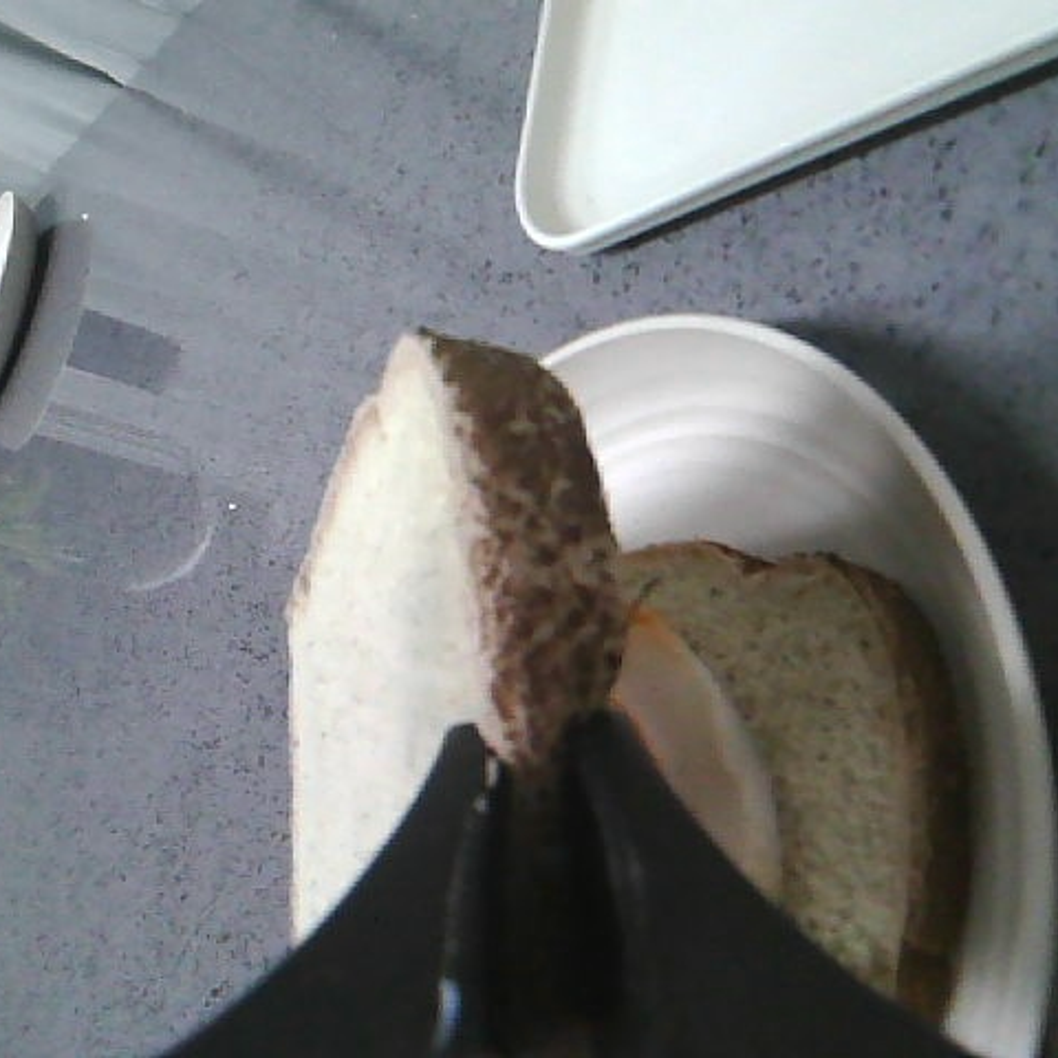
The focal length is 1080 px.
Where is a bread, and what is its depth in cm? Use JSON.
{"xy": [814, 644], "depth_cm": 16.2}
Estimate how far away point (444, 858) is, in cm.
8.4
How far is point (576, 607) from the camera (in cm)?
10.5
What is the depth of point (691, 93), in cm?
25.7
